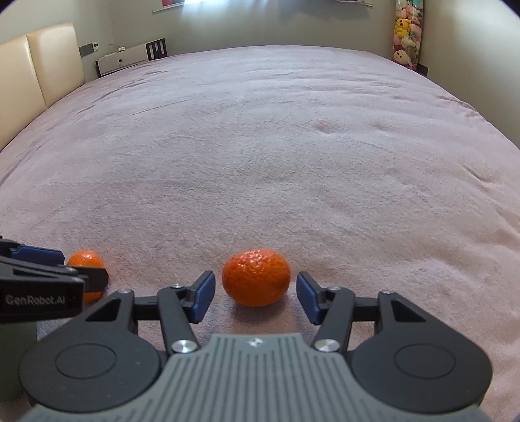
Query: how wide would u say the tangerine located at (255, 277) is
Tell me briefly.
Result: To fit around the tangerine located at (255, 277), the fingers should spread 0.046 m.
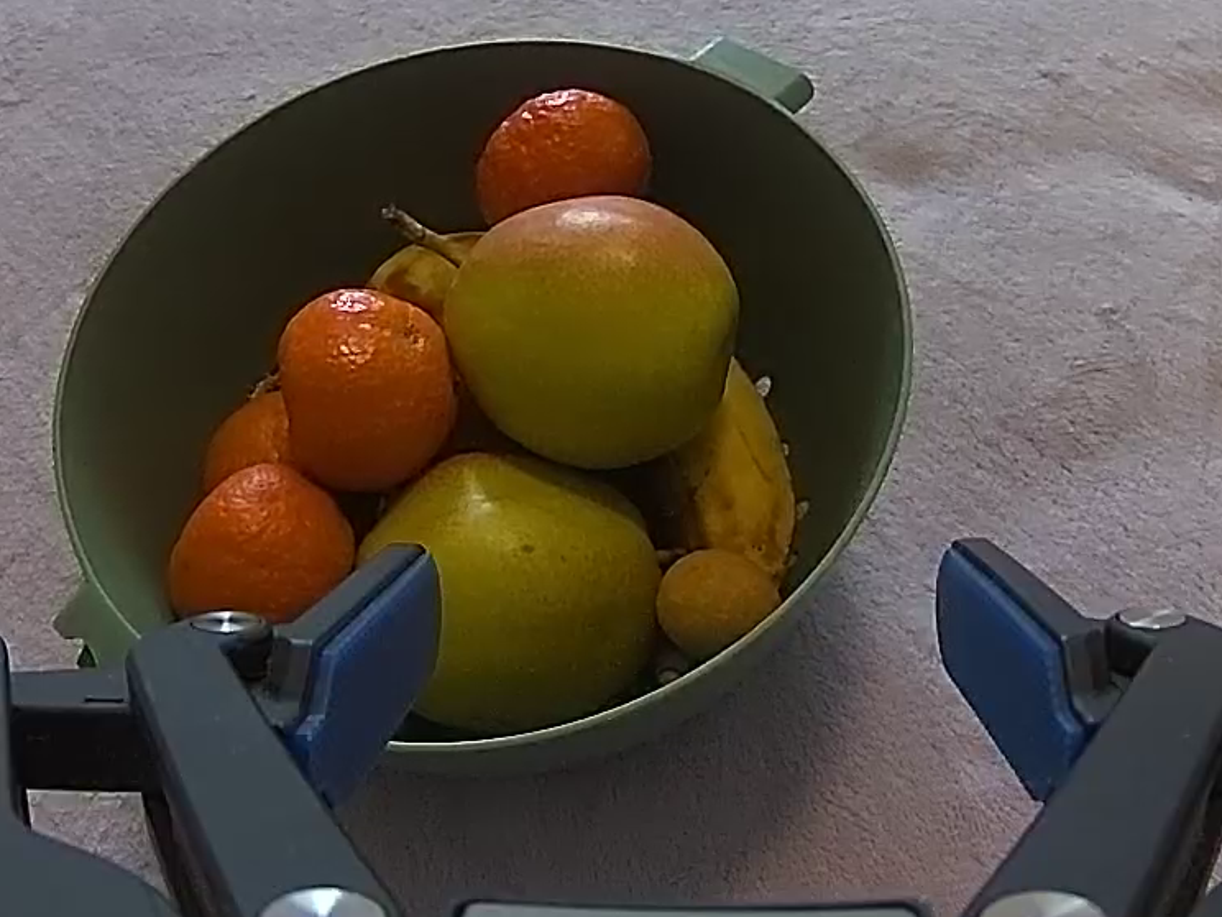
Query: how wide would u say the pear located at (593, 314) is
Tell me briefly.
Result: To fit around the pear located at (593, 314), the fingers should spread 0.064 m.
